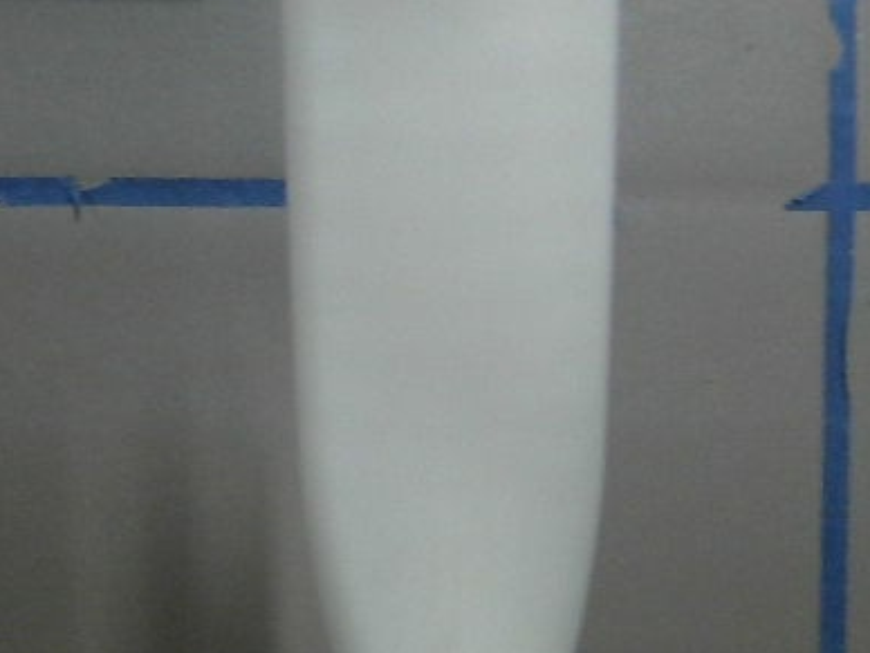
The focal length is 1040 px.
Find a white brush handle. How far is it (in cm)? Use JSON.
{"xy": [447, 50], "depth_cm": 12.5}
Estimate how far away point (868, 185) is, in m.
0.37
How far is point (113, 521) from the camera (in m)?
0.36
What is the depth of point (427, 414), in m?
0.13
